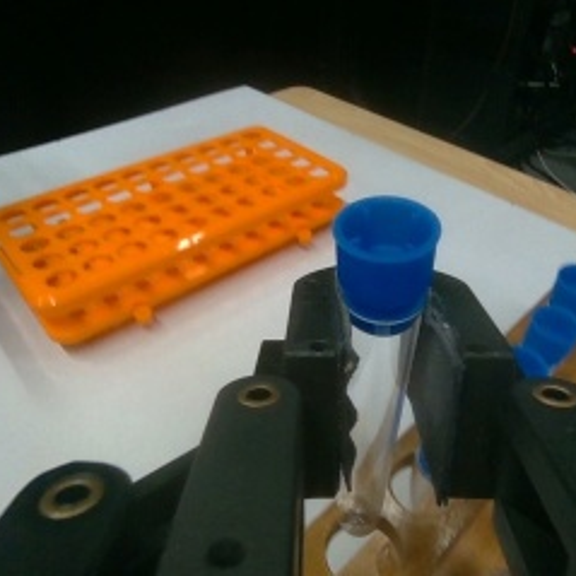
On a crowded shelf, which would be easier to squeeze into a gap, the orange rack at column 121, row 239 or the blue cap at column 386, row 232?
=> the blue cap
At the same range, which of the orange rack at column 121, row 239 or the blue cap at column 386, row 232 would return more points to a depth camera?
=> the orange rack
